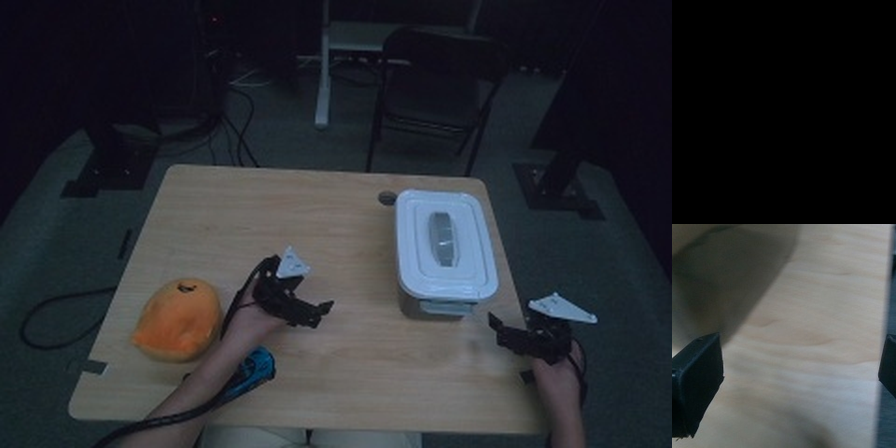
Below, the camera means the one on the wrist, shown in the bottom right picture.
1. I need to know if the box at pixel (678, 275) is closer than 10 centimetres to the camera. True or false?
False.
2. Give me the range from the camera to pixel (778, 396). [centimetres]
14.0 centimetres.
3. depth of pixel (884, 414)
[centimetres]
78.0 centimetres.
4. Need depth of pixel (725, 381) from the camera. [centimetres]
14.4 centimetres.
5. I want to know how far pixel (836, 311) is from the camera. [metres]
0.192 metres.
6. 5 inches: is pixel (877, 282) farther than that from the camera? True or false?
True.
